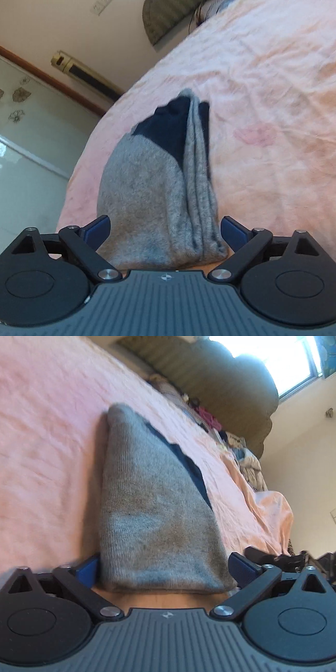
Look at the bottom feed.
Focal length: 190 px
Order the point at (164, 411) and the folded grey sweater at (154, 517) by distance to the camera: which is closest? The folded grey sweater at (154, 517).
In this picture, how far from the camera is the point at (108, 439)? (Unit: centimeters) About 25.0 centimeters.
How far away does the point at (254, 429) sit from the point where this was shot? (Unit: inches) About 71.4 inches.
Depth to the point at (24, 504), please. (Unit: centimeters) About 11.9 centimeters.
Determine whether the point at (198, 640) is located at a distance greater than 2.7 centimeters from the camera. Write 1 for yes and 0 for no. 1
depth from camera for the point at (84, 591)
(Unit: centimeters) About 7.1 centimeters.
